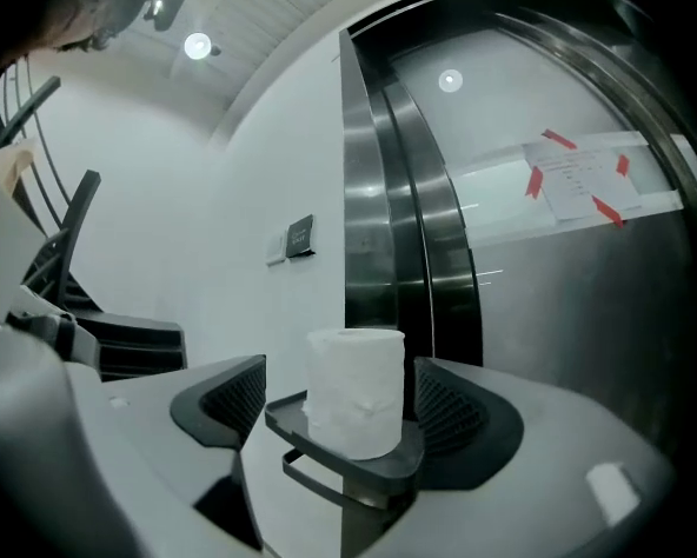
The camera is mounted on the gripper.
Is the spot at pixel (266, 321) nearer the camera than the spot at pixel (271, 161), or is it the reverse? spot at pixel (266, 321)
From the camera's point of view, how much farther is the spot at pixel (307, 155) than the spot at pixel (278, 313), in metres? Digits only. 0.069
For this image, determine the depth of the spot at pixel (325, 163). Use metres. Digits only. 0.410
